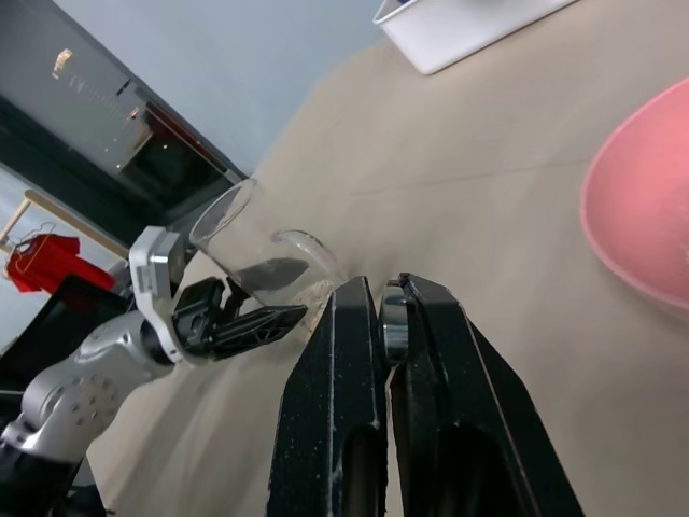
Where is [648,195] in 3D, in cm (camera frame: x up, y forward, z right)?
(2.8, 19.8, 14.5)

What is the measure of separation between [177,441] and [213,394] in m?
0.053

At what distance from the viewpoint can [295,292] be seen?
0.304m

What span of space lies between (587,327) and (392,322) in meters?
0.169

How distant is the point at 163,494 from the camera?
0.351 meters

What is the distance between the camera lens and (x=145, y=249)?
0.299 meters

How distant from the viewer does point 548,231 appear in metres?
0.248

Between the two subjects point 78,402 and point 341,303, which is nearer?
point 341,303

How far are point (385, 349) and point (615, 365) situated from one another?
0.160 m

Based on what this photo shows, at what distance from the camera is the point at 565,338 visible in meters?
0.203

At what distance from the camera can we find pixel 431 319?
73mm

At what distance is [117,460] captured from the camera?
0.450 m

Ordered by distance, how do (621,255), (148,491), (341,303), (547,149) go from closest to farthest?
(341,303) → (621,255) → (547,149) → (148,491)

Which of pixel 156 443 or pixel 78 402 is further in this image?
pixel 156 443

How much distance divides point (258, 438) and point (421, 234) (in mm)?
194

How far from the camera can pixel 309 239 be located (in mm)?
297

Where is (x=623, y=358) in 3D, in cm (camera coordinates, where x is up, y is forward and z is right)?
(-4.4, 18.1, 12.2)

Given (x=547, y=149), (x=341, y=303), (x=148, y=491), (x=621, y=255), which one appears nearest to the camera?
(x=341, y=303)

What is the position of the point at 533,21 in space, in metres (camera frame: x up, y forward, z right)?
(0.223, 0.400, 0.183)

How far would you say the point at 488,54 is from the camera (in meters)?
0.434

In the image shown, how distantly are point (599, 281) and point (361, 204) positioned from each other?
0.246 metres

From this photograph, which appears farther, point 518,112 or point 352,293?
point 518,112

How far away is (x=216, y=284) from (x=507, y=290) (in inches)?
8.50
